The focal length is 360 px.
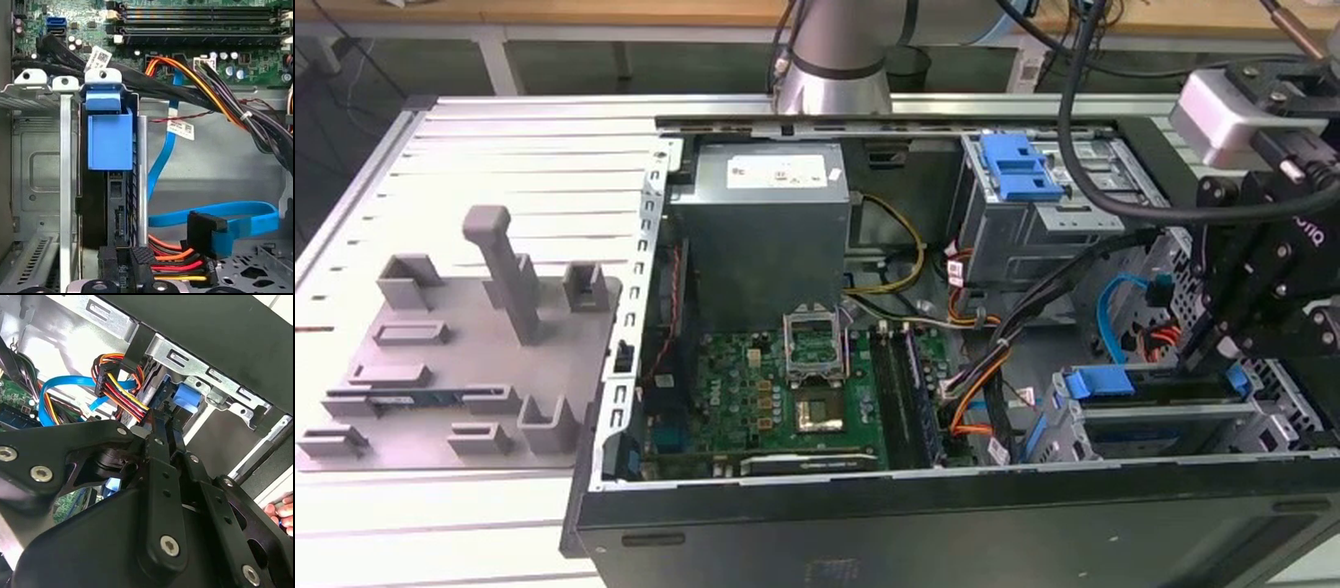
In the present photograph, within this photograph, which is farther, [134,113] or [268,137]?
[268,137]

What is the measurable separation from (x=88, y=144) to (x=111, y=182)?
0.073ft

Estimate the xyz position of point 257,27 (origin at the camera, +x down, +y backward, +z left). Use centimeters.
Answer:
(-10.3, -31.4, -9.5)

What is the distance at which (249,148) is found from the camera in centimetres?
34.4

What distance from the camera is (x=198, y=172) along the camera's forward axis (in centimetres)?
33.9

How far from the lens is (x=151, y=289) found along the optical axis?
4.55 inches

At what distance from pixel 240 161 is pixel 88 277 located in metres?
0.21

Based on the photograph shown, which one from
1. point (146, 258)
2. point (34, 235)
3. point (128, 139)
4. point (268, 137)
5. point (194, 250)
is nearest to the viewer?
point (146, 258)

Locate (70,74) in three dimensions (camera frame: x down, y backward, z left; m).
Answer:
(-0.051, -0.244, 0.054)

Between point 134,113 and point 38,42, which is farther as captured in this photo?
point 38,42

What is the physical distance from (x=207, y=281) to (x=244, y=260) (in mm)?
148

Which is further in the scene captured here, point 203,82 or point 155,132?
point 155,132

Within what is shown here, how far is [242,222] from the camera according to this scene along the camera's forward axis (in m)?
0.19

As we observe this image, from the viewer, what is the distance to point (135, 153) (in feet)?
0.60

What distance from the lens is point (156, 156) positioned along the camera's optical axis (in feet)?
1.08

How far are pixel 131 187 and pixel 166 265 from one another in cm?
4.1

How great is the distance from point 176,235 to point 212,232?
15.8cm

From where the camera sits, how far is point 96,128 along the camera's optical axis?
0.547 ft

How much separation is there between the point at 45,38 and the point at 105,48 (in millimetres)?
65

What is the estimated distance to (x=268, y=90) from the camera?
0.33m

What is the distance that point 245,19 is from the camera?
312mm

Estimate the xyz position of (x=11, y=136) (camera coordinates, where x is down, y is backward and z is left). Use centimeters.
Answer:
(-0.9, -30.9, 12.2)

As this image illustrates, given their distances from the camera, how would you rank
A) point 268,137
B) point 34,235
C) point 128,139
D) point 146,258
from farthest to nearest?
point 34,235 → point 268,137 → point 128,139 → point 146,258
